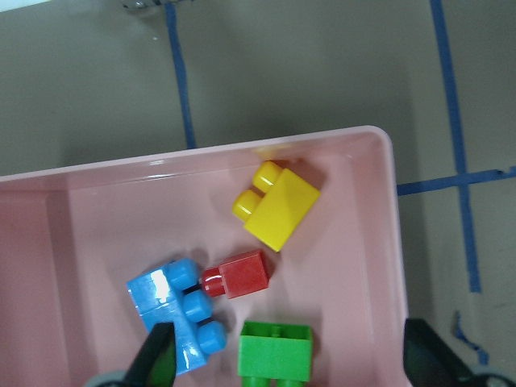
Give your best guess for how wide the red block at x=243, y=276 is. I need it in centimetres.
3.4 cm

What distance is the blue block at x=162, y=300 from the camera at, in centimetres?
32.9 cm

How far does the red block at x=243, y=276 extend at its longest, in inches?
2.4 in

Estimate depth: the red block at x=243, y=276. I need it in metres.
0.326 m

